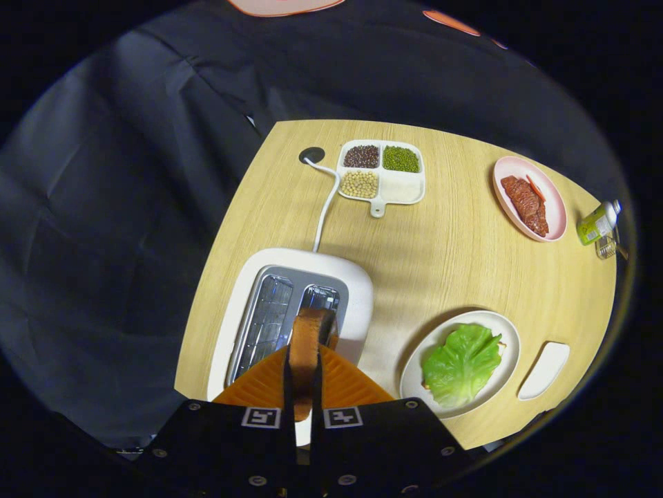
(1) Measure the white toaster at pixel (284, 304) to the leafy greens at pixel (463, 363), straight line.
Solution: About 0.265 m apart.
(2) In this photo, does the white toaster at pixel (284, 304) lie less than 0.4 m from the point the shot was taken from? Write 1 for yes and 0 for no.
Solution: 1
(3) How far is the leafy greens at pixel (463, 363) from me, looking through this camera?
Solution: Close to 0.238 m.
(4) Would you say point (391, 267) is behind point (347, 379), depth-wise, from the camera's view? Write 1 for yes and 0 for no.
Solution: 1
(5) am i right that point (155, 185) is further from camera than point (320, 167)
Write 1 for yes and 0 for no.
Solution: 1
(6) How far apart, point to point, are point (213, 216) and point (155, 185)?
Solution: approx 0.290 m
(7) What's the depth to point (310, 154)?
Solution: It's 0.455 m away.
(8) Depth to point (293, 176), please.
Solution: 0.442 m.
